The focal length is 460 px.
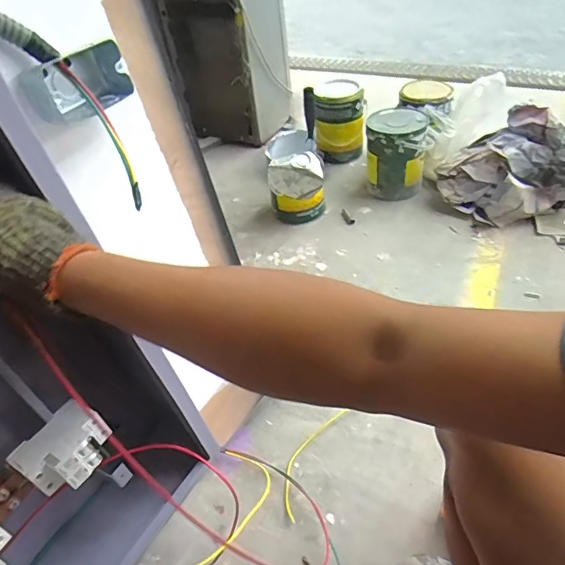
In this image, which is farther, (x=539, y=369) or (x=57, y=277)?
(x=57, y=277)

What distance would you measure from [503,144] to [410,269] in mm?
449

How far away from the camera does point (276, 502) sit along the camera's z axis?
73.3cm

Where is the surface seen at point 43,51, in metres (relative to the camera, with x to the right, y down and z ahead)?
(-0.224, -0.215, 0.465)

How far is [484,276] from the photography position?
109.4 centimetres

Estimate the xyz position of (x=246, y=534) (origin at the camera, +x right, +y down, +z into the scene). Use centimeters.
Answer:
(-5.8, 40.2, 70.2)

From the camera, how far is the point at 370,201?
1.397 meters

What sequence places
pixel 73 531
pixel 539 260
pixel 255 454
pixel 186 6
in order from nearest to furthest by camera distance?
pixel 73 531 < pixel 255 454 < pixel 539 260 < pixel 186 6

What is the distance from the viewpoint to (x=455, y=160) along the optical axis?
1.318 metres

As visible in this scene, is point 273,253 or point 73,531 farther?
point 273,253

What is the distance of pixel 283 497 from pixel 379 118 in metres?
1.058

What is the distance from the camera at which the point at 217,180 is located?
1670mm

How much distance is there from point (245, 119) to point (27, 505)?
1.502 m

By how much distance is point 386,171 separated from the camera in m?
1.367

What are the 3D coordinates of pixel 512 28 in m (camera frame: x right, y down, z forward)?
(1.160, -1.268, 2.434)

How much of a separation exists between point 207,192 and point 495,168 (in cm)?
88.8

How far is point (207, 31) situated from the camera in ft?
5.214

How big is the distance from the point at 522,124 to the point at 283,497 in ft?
3.688

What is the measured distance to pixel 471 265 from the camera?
1.153 metres

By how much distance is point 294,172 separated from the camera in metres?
1.213

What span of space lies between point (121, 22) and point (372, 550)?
77.8 centimetres

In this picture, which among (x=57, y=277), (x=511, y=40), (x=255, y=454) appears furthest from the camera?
(x=511, y=40)

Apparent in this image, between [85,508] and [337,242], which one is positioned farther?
[337,242]
